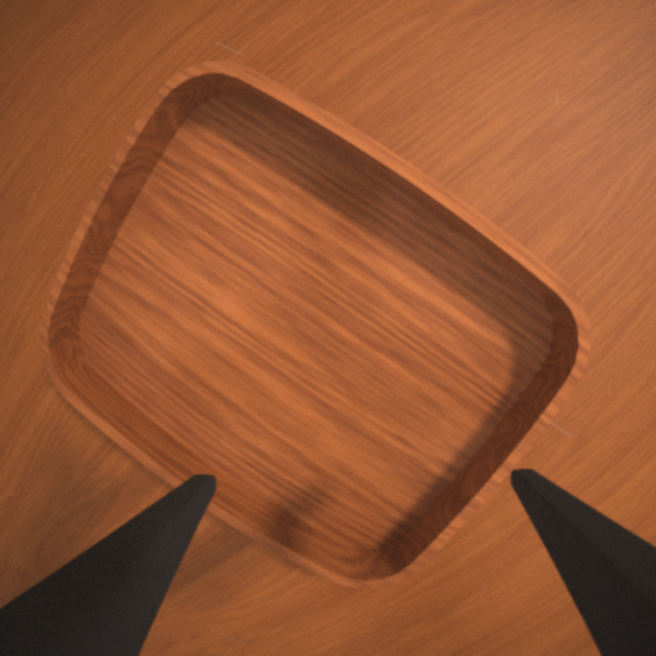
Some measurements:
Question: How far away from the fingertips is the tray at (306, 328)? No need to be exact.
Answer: 10 centimetres

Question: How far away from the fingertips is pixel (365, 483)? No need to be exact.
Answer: 10 centimetres

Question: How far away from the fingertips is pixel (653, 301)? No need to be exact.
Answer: 19 centimetres

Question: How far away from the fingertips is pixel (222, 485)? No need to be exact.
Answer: 12 centimetres

